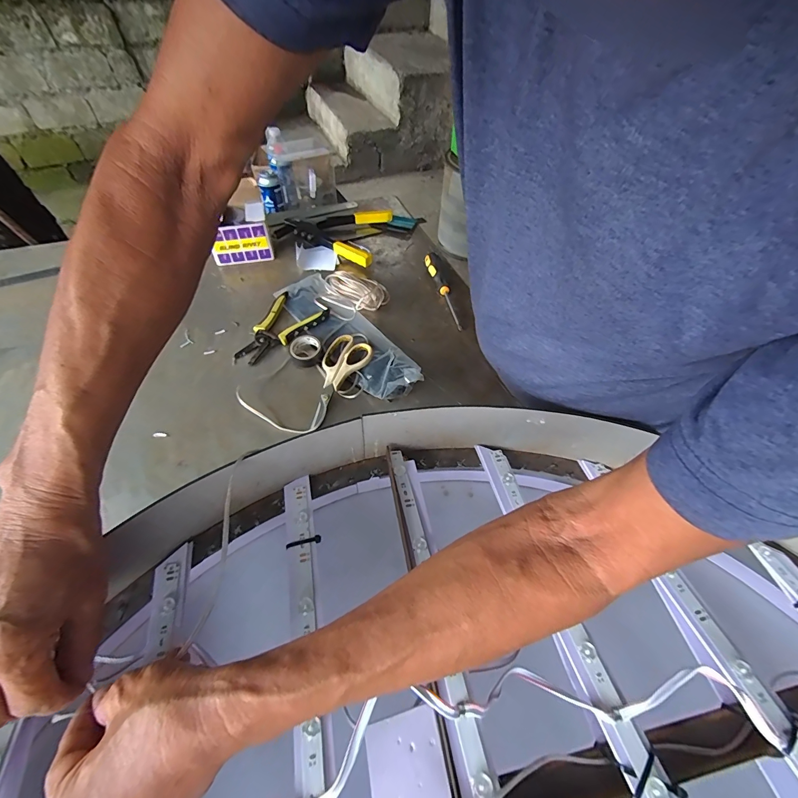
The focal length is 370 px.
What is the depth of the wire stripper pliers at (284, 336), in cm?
63.3
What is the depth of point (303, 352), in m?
0.584
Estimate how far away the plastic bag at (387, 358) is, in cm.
62.9
